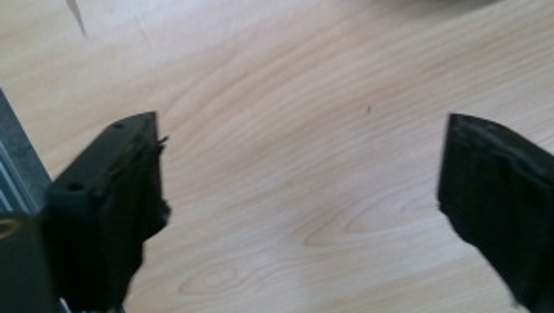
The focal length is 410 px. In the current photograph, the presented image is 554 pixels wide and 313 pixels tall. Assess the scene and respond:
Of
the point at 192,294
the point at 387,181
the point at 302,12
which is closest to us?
the point at 302,12

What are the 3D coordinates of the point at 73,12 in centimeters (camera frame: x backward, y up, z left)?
(-24.5, 8.9, 12.6)

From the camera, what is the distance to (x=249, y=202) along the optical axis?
0.274m

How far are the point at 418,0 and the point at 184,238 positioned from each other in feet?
0.690

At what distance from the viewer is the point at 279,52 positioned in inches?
9.66

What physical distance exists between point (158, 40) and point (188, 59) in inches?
0.86

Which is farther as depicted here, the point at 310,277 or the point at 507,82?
the point at 310,277

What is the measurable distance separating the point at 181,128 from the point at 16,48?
0.118 metres

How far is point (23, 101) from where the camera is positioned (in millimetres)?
262

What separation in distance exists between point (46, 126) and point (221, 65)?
0.125 m

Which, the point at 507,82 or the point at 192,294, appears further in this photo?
the point at 192,294

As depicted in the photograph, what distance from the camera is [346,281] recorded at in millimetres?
286

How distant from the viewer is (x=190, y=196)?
0.275 metres

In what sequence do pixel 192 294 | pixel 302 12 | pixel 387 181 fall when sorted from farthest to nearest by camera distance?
pixel 192 294, pixel 387 181, pixel 302 12

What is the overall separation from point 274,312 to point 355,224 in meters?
0.087

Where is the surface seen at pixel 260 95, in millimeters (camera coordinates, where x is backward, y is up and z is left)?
(-253, 38, 10)

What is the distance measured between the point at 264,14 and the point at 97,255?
19.8 cm

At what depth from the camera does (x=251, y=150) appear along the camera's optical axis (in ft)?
0.866

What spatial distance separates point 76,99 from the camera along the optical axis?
0.260 metres

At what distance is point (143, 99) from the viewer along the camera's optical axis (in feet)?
0.847

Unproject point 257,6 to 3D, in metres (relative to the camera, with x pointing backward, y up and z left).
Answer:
(-0.239, 0.089, 0.012)

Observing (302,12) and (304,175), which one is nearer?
(302,12)

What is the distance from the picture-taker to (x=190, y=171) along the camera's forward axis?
27.0cm
